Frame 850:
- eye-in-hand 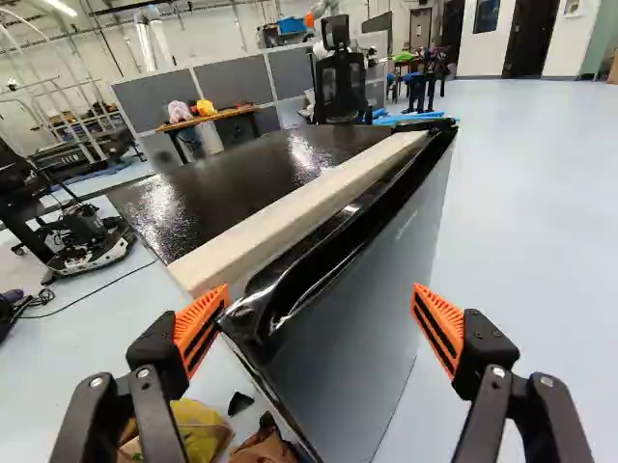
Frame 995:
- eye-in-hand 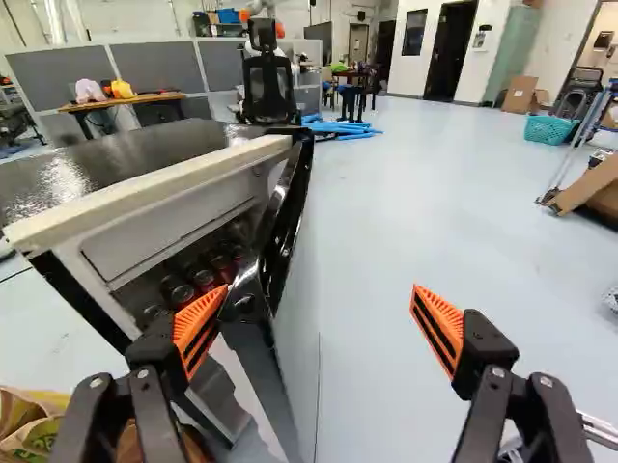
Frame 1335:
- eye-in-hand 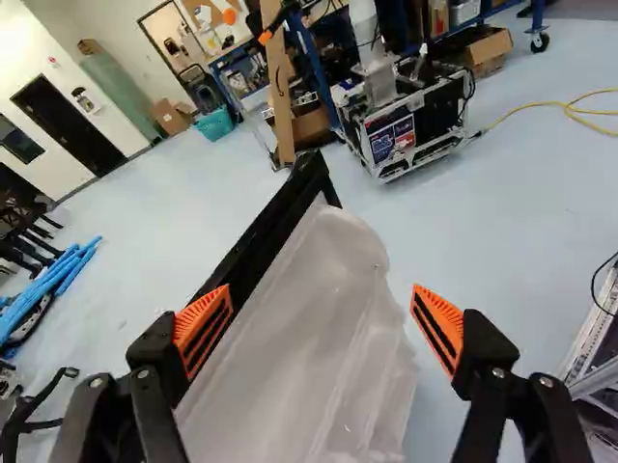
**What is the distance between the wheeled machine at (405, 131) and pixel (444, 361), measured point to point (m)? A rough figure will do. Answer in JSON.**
{"result_m": 1.3}

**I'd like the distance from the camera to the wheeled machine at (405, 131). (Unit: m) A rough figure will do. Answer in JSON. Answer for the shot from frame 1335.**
{"result_m": 1.2}

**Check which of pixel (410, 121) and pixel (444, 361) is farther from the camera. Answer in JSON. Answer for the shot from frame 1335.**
{"result": "pixel (410, 121)"}

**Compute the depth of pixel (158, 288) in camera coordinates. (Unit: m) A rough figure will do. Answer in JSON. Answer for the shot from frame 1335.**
{"result_m": 1.6}

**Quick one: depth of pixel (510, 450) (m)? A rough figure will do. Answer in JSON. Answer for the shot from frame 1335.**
{"result_m": 0.5}

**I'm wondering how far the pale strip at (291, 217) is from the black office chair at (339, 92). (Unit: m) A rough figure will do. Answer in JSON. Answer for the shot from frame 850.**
{"result_m": 1.8}

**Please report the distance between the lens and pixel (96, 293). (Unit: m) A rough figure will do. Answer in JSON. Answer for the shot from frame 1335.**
{"result_m": 1.9}

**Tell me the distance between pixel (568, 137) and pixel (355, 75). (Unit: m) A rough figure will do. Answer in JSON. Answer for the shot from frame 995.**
{"result_m": 3.8}

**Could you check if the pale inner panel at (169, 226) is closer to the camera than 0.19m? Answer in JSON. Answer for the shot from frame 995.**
{"result": false}

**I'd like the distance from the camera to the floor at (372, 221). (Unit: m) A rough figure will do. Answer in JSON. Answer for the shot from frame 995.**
{"result_m": 1.6}

